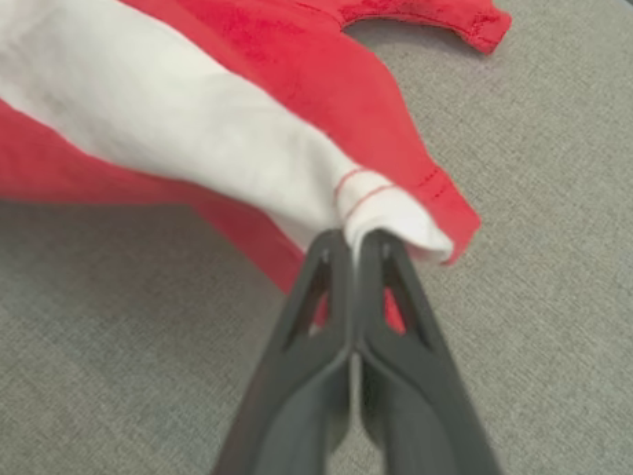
Operator: The surface at (x=591, y=276): how much farther than the surface at (x=263, y=304), in cm? Number only.
Robot: 4
Operator: How far away does the surface at (x=97, y=295) sit from the point where this was shot, in cm? Number only.
Robot: 23
Operator: What's the depth of the surface at (x=606, y=388) in this frame, in cm? Number only.
Robot: 27
Operator: Please verify whether the lens is less than 10 cm from the surface at (x=545, y=456).
Robot: no
Operator: i need the depth for the surface at (x=163, y=260)
In cm, please. Number only.
Robot: 24
Operator: Estimate the camera's range to the surface at (x=500, y=335). In cm, please. Number only.
Robot: 26
